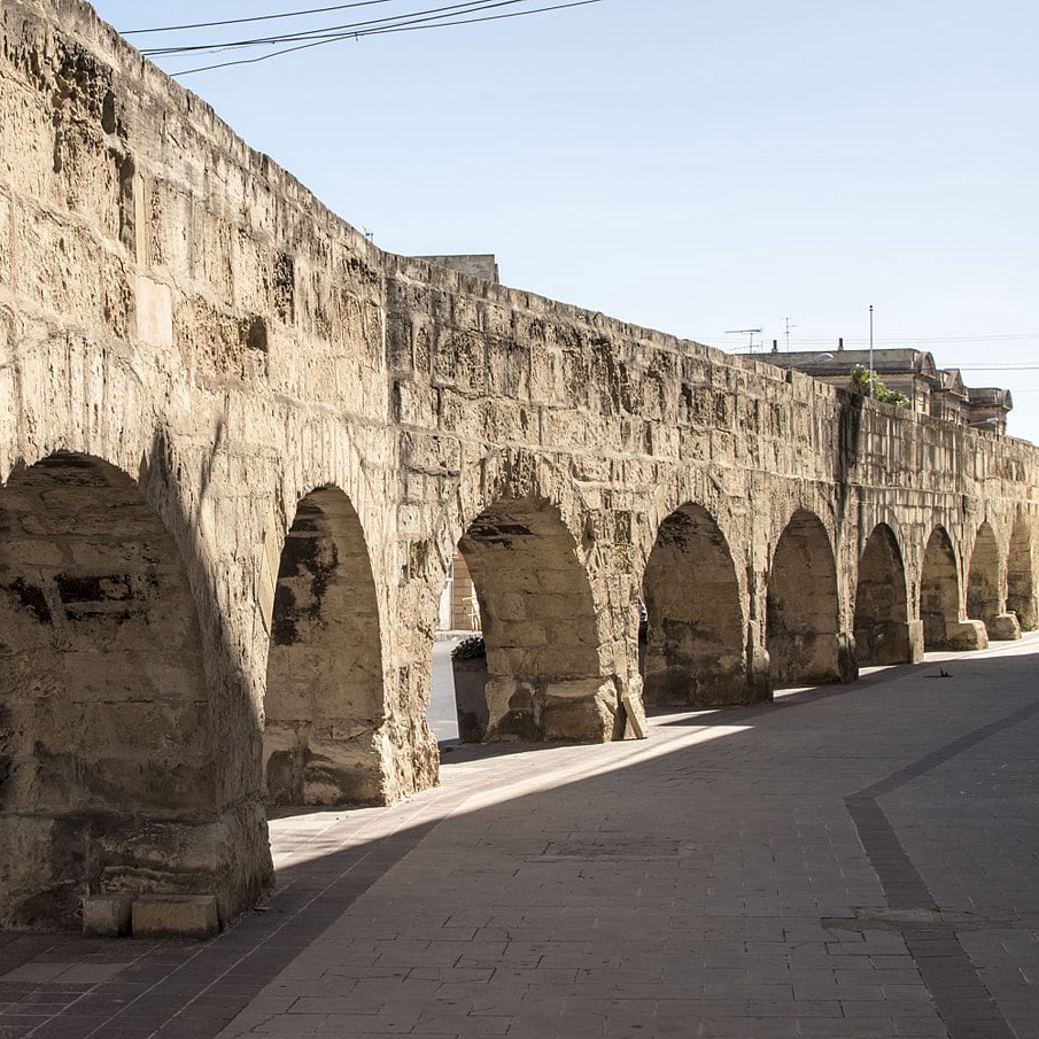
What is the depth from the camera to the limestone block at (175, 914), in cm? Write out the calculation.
Opposite edges: (130, 916), (219, 916)
Physical span across the view ~ 31.0 cm
Apparent span = 219 - 130 = 89 px
Focal length ~ 1690 px
Depth = focal length * physical span / apparent span = 1690 * 31.0 / 89 = 588.7 cm
